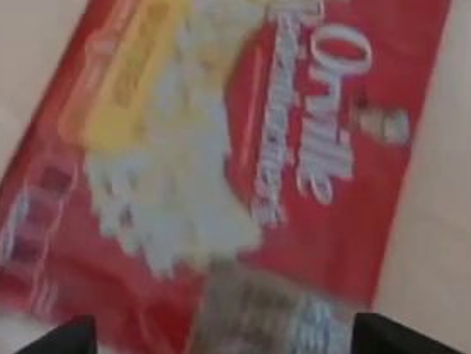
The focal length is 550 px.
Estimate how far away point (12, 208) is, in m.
0.14
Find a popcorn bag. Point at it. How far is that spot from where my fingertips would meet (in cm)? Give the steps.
Where the fingertips would meet: pixel (222, 334), depth ≈ 10.9 cm
Popcorn bag: pixel (187, 220), depth ≈ 13.8 cm
Forward = object depth − fingertip depth = 13.8 − 10.9 = 2.9 cm
Right of the fingertips ≈ -0.6 cm
Down from the fingertips ≈ -2.4 cm
Distance = √(forward² + right² + down²) = √(2.9² + (-0.6)² + (-2.4)²) = 3.8 cm
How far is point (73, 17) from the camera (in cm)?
17.3
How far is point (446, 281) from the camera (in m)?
0.15
